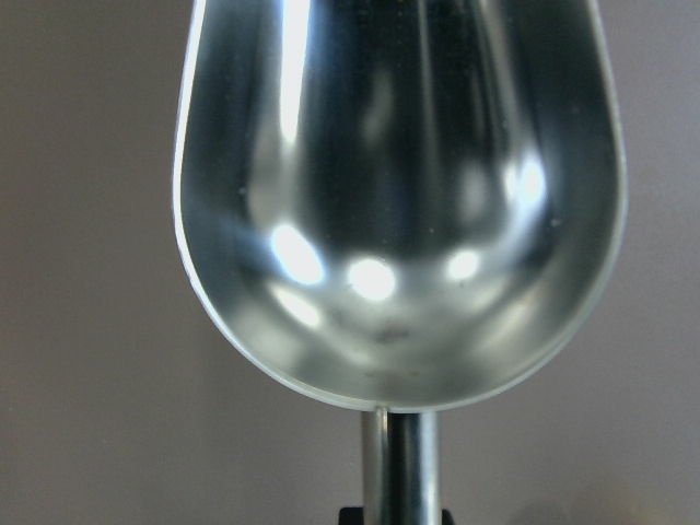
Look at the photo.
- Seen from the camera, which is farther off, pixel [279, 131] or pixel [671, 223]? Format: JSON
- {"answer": "pixel [671, 223]"}
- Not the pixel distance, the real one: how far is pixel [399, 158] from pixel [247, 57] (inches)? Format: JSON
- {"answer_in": 1.8}
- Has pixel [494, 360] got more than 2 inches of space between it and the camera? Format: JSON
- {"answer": true}
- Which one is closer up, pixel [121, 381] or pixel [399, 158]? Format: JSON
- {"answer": "pixel [399, 158]"}
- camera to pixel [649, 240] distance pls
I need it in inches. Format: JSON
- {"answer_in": 12.7}
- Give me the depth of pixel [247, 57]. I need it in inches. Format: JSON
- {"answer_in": 5.0}
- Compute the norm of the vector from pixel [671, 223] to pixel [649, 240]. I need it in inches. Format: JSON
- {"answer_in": 0.7}
